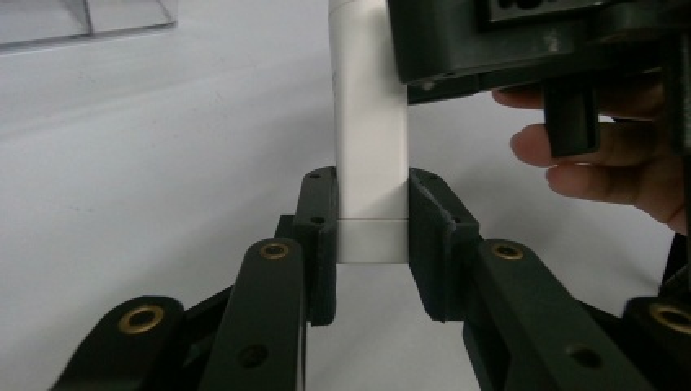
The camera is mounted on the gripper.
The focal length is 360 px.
The picture puts the white plastic tube near (x=370, y=123) at a depth of 8.7 cm.
The estimated depth of the surface at (x=364, y=196) from the camera is 9.2 cm.
The range from the camera to the surface at (x=70, y=240) is 11.7 cm.
The distance from the camera to the surface at (x=145, y=245) is 12.6 cm.
As the crow flies, the surface at (x=514, y=111) to the surface at (x=70, y=240) is 30.6 cm.
The surface at (x=655, y=294) sits 24.5 cm from the camera.
The vector from the white plastic tube near (x=370, y=123) to the surface at (x=232, y=173) has a length of 8.9 cm.
The picture puts the surface at (x=624, y=101) at a depth of 14.9 cm.
